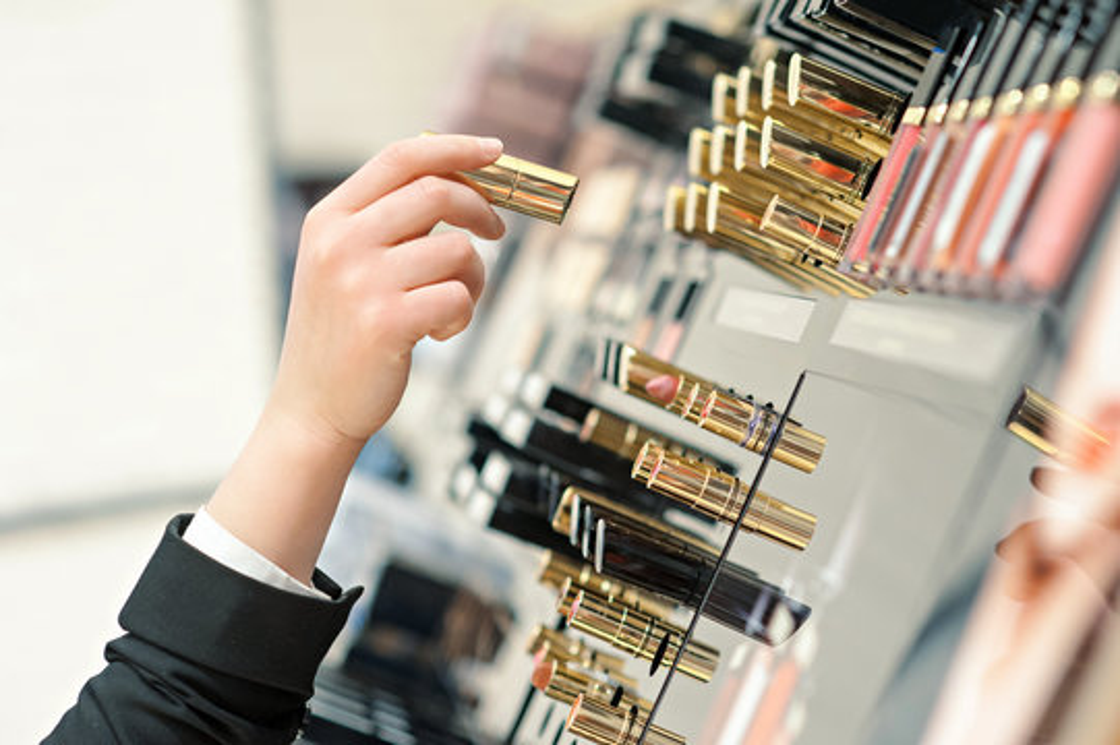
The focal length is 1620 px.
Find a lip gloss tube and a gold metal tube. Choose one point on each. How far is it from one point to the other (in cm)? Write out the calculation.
Lip gloss tube: pixel (922, 168), depth ≈ 63.3 cm
Gold metal tube: pixel (727, 412), depth ≈ 70.2 cm
Offset in the image plane ≈ 11.9 cm
Depth offset = 70.2 - 63.3 = 6.9 cm
Straight-line distance = sqrt(offset in the image plane^2 + depth offset^2) = sqrt(11.9^2 + 6.9^2) = 13.8 cm
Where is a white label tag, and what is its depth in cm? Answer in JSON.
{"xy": [930, 338], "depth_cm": 63.7}
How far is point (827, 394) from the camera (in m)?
0.680
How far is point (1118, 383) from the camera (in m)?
0.530
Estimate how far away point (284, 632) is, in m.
0.707
